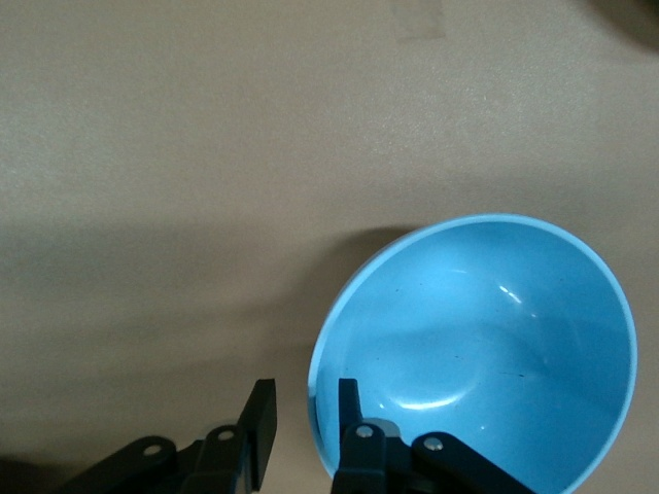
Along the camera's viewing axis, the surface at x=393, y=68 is 18.3 cm out.
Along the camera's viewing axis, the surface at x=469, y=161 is 19.4 cm out.
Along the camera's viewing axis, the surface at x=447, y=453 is 10.4 cm out.
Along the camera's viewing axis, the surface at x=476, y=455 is 10.4 cm out.
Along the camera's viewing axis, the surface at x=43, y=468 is 19.2 cm out.
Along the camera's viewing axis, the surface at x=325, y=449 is 15.2 cm out.
